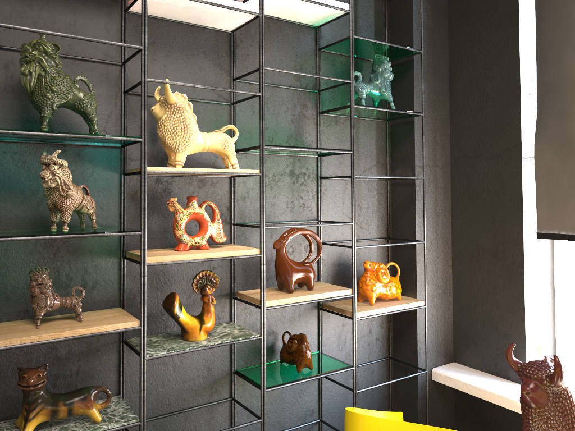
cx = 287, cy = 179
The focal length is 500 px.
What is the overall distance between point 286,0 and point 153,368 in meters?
1.70

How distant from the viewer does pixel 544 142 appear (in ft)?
7.91

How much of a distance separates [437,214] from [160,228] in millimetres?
1546

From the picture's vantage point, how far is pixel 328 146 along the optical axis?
2614 mm

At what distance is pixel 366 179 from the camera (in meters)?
2.75

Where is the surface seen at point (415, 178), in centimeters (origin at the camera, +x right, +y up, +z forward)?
(67, 0, 259)

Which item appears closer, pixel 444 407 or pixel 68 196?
pixel 68 196

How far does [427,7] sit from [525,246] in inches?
55.3

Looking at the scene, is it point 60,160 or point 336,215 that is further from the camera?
point 336,215

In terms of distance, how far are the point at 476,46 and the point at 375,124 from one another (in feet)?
2.29

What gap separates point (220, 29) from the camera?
2.27 meters

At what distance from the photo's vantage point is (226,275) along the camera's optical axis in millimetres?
2263

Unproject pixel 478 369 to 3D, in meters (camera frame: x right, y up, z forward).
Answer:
(1.04, -1.04, 2.71)

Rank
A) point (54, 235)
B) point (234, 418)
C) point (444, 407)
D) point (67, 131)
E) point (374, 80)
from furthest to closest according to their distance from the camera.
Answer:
point (444, 407)
point (374, 80)
point (234, 418)
point (67, 131)
point (54, 235)

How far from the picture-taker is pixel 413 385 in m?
2.70

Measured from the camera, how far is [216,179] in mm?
2250

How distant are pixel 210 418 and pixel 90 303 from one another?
2.51 feet

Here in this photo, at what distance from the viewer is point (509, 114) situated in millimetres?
2572

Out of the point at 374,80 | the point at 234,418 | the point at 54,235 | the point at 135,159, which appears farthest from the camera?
the point at 374,80

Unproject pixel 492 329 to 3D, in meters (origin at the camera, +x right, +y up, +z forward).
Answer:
(1.09, -0.80, 2.64)

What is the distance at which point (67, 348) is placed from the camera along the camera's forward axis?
188cm

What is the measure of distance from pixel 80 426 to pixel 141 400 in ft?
0.70
